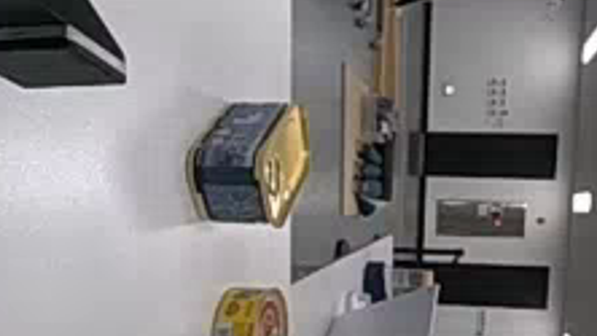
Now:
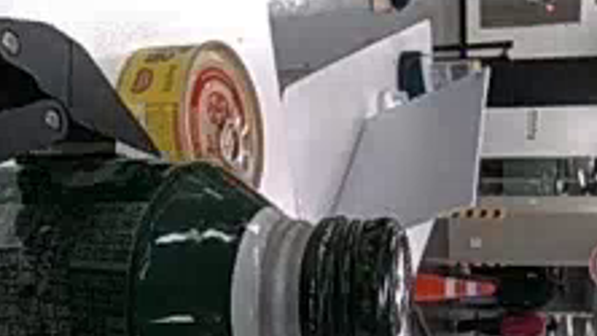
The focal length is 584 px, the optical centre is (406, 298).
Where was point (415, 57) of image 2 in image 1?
[379, 267]
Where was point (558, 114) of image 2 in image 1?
[504, 315]
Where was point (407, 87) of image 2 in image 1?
[370, 289]
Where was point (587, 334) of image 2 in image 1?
out of view
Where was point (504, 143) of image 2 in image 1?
out of view
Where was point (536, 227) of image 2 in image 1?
out of view
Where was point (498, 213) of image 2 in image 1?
out of view
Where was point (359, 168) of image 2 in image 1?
out of view
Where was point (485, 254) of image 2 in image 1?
out of view
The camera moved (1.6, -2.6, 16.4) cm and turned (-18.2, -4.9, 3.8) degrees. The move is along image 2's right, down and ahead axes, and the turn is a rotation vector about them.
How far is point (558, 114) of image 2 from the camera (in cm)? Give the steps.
In image 1: (504, 315)
Lens distortion: small
With the camera's turn undone = (504, 315) rotated by (18.2, 4.9, -3.8) degrees = (557, 114)
Parallax in x = 557 - 558 = -1 px, too small to triangulate
Depth by eye ≈ 1079.1 cm
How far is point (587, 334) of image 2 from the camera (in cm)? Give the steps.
In image 1: out of view, so can't triangulate
Depth by eye ≈ 1207.9 cm
